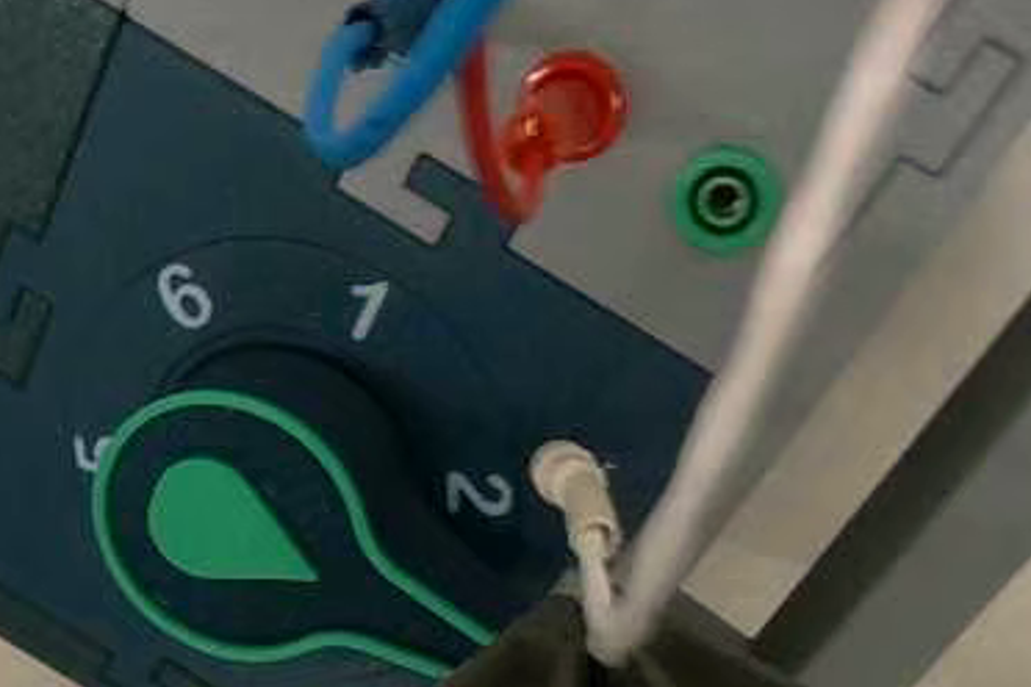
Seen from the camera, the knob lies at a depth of 0.163 metres.
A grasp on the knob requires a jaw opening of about 0.044 metres.
